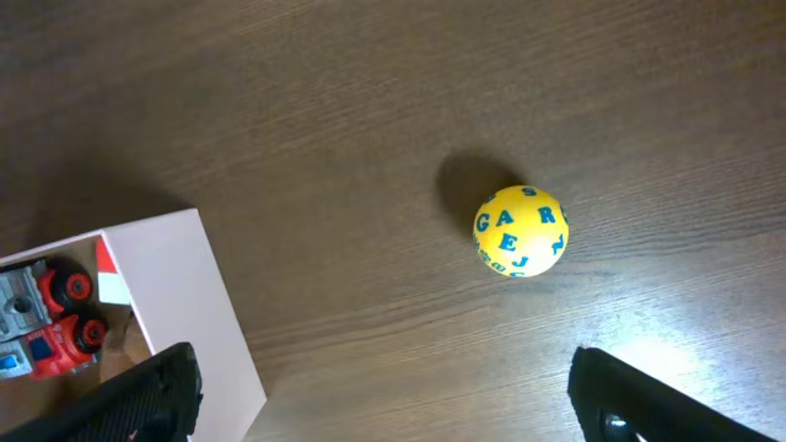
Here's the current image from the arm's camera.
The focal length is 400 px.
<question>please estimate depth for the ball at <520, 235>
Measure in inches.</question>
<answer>10.3</answer>
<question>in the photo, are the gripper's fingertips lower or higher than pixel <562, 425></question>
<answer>higher</answer>
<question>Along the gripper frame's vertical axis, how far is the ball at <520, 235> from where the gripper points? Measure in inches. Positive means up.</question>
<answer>-1.8</answer>
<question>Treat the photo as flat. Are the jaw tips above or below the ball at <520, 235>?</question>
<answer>below</answer>
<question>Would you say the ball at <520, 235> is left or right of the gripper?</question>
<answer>right</answer>
